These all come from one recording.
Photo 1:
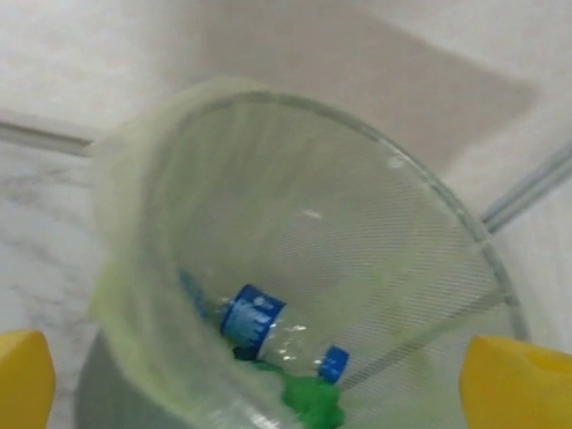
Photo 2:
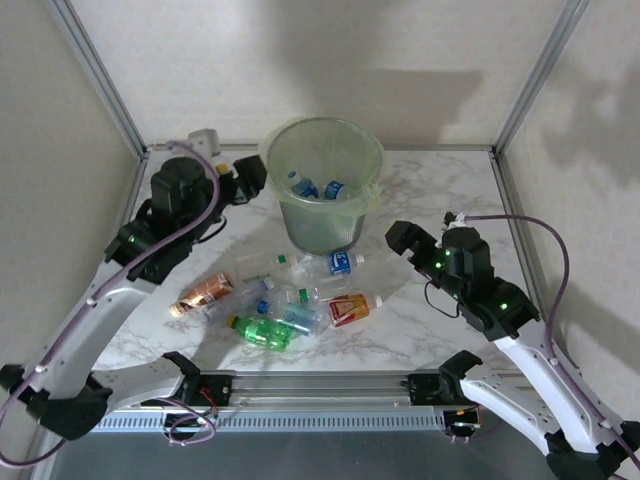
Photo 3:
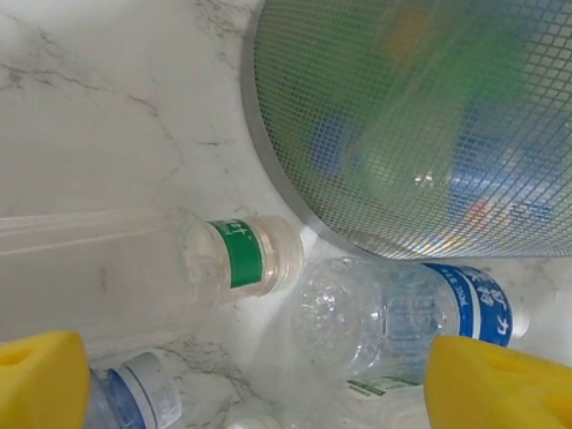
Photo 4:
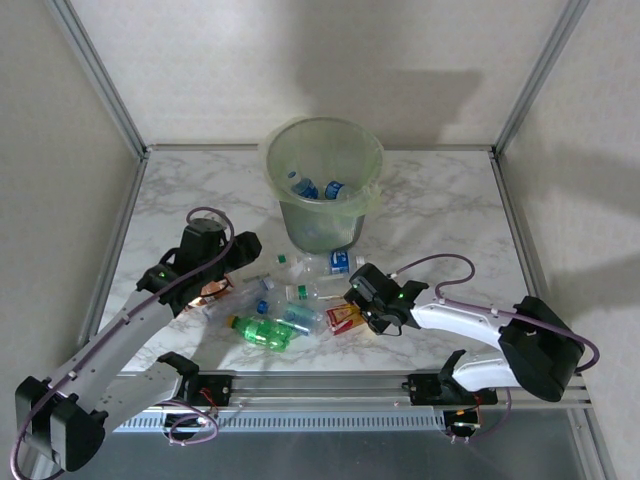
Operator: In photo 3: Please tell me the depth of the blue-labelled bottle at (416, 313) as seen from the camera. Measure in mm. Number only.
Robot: 306
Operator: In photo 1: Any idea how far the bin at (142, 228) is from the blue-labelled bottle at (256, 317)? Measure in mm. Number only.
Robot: 248
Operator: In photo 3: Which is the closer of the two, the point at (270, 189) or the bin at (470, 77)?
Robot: bin at (470, 77)
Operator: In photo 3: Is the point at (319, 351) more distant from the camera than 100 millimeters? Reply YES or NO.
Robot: YES.
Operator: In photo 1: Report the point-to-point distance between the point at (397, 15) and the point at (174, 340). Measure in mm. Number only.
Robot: 479
